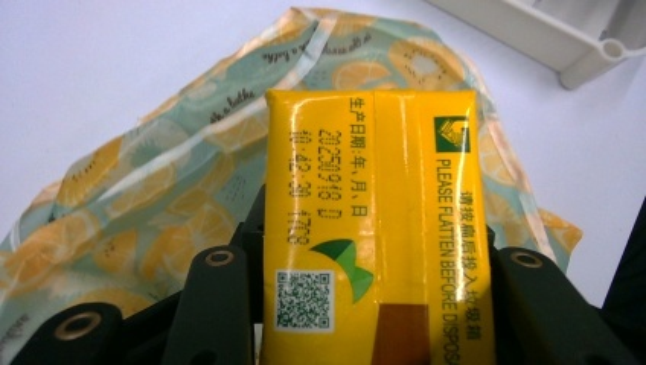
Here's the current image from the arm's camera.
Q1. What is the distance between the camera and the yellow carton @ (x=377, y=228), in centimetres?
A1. Estimated at 7.0 centimetres.

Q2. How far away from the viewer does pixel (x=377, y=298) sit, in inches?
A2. Estimated at 2.7 inches.

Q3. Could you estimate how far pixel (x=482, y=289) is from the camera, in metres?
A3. It's roughly 0.069 metres from the lens.

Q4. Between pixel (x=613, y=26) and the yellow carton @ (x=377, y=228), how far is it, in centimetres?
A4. Looks like 31.1 centimetres.

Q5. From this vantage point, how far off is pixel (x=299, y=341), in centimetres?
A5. Pixel (x=299, y=341) sits about 6.7 centimetres away.

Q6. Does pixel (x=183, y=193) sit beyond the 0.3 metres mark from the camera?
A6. nope

